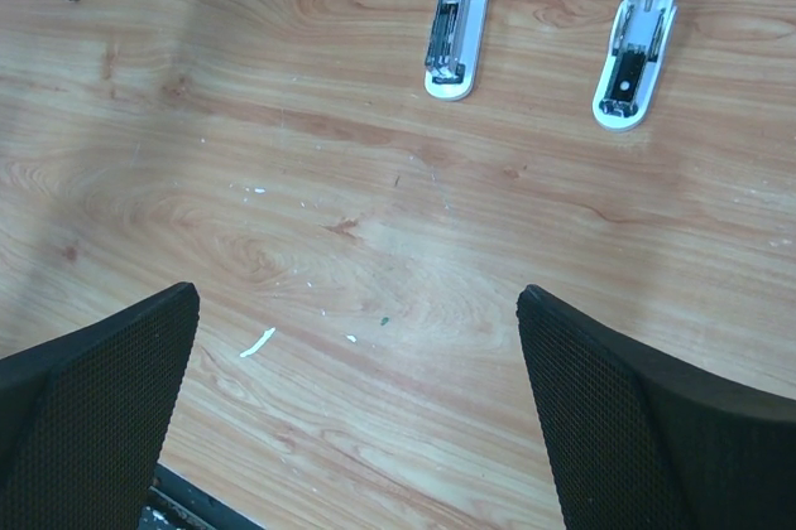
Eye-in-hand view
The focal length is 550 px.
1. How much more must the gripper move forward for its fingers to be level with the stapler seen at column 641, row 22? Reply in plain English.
The along-axis distance from the fingertips to the stapler seen at column 641, row 22 works out to 17.9 centimeters.
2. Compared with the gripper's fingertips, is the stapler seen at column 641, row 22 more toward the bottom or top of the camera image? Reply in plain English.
The stapler seen at column 641, row 22 is closer to the top edge than the gripper's fingertips.
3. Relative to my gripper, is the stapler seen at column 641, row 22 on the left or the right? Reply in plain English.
In this image, the stapler seen at column 641, row 22 sits on the gripper's right.
